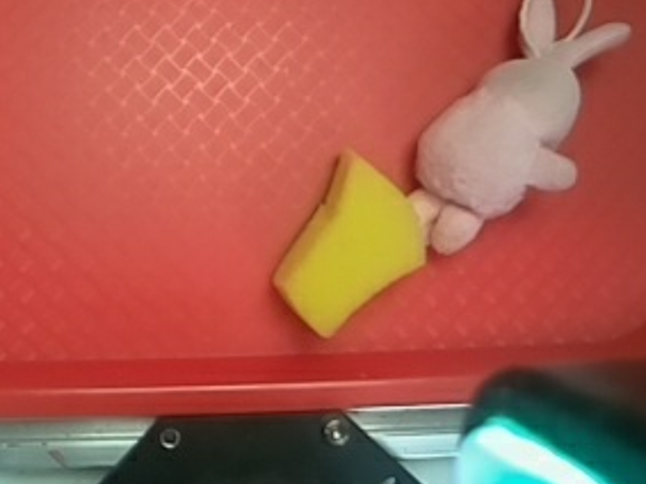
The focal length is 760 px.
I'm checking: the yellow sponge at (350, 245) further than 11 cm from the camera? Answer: Yes
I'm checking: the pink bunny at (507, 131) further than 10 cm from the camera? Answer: Yes
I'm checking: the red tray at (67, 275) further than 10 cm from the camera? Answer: Yes
